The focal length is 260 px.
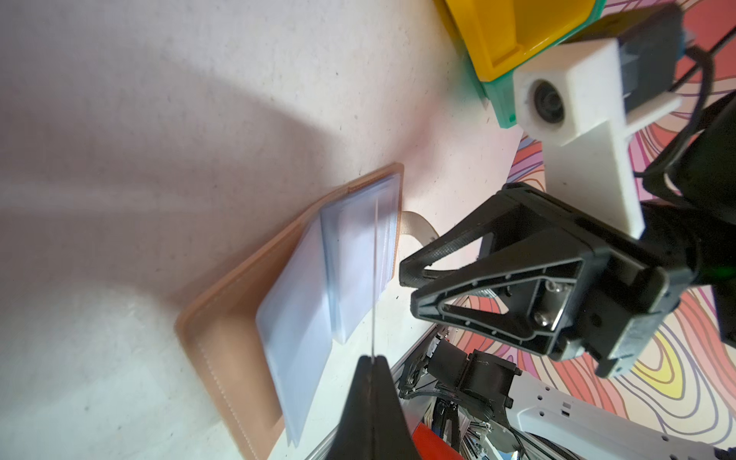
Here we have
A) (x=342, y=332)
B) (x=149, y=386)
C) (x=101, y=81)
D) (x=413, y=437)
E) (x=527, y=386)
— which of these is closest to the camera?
(x=101, y=81)

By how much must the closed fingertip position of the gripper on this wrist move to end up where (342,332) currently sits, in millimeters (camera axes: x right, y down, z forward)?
(-21, 25, 100)

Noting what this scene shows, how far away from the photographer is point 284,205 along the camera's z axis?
115 millimetres

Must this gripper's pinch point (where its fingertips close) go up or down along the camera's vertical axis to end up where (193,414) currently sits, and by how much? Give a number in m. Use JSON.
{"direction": "down", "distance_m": 0.029}

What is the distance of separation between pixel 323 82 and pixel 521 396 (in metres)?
0.449

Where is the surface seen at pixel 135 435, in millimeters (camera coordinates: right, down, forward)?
(-89, 74, 97)

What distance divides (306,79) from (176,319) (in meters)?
0.098

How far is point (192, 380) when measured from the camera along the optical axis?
11.0 centimetres

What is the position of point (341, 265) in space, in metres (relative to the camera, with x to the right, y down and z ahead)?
(-0.018, 0.023, 0.165)

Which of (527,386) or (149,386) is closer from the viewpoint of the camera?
(149,386)

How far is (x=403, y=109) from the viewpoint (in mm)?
166

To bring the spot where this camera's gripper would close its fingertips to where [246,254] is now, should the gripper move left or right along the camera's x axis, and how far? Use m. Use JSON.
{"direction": "left", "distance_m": 0.052}

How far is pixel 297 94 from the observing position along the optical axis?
0.101 metres

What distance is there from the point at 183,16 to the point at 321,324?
15.0cm

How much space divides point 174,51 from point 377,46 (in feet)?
0.295

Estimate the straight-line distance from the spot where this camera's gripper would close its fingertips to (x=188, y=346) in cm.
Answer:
7.1

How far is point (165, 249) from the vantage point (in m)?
0.084

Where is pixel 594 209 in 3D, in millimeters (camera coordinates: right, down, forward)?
(125, -9, 143)

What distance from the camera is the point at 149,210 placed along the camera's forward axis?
7.7 centimetres

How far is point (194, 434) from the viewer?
121 millimetres

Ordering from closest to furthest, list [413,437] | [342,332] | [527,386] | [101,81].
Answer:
[101,81]
[342,332]
[527,386]
[413,437]

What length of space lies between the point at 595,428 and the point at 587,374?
1.209 feet

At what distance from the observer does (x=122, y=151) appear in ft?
0.222

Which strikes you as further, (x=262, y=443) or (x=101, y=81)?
(x=262, y=443)

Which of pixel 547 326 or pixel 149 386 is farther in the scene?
pixel 547 326

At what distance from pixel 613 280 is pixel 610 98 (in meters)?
0.084

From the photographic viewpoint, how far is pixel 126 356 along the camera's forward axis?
86 millimetres
